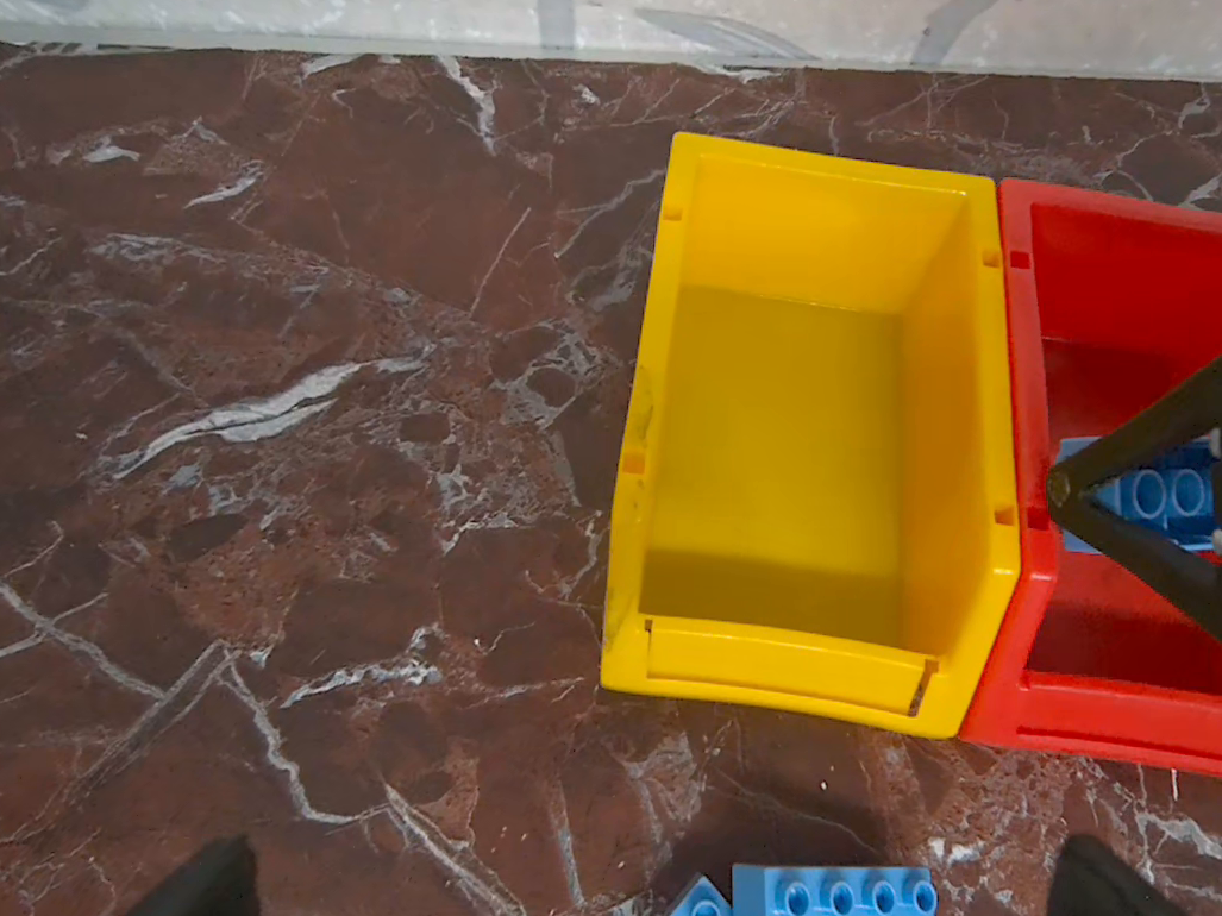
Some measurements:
If the robot turns its camera a little to the left, does the red bin at column 1135, row 282 move toward the middle of the view?

no

To centre the red bin at column 1135, row 282 in the frame, would a left or right pan of the camera help?

right

